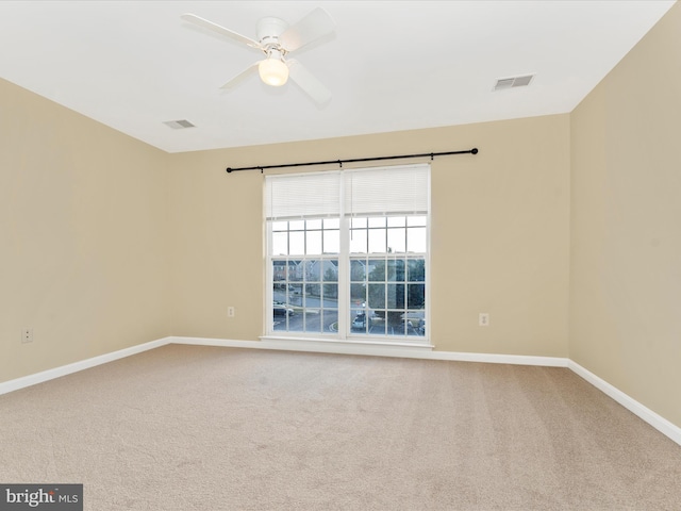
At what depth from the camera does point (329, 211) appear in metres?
4.36

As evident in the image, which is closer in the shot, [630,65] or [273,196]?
[630,65]

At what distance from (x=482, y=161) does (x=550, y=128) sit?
28.8 inches

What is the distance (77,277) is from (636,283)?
195 inches

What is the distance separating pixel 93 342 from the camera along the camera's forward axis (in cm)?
374

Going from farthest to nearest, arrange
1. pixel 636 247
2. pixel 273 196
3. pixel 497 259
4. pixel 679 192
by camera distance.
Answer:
1. pixel 273 196
2. pixel 497 259
3. pixel 636 247
4. pixel 679 192

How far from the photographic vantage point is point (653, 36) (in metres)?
2.32

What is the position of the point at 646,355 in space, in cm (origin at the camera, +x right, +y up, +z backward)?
(211, -69, -240)

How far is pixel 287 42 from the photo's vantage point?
201cm

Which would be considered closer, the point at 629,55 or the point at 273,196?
the point at 629,55

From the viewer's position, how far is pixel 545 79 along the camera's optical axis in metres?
2.97

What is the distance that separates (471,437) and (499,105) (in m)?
3.04

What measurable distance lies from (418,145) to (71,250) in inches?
152

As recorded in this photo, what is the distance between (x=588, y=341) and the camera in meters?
3.22

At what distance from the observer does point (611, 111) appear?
2.87m

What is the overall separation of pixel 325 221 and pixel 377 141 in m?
1.17

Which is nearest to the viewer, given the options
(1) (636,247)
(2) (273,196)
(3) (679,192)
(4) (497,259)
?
(3) (679,192)

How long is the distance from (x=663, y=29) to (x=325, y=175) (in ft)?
10.4

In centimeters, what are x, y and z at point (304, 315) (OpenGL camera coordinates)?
(-46, -78, -451)

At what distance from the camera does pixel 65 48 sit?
99.8 inches

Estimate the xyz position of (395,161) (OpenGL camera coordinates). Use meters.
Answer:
(0.65, 1.11, -4.11)

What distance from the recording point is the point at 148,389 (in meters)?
3.03

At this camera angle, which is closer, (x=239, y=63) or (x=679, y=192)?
(x=679, y=192)
